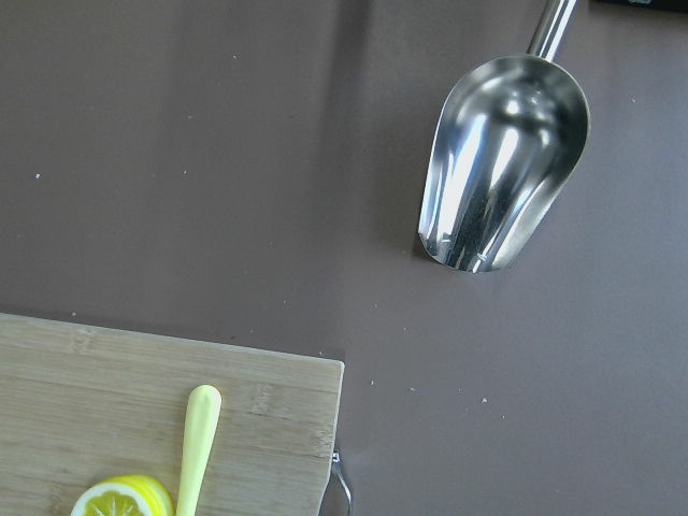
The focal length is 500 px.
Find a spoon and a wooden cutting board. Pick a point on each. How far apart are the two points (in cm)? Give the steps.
Spoon: at (512, 126), depth ~ 34.4 cm
Wooden cutting board: at (94, 398), depth ~ 34.7 cm
Offset in the image plane ~ 34.7 cm
Depth offset = 34.7 - 34.4 = 0.3 cm
Distance = sqrt(offset in the image plane**2 + depth offset**2) = sqrt(34.7**2 + 0.3**2) = 34.7 cm
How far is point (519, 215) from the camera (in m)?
0.337
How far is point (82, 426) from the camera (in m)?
0.346
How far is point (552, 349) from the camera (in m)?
0.354
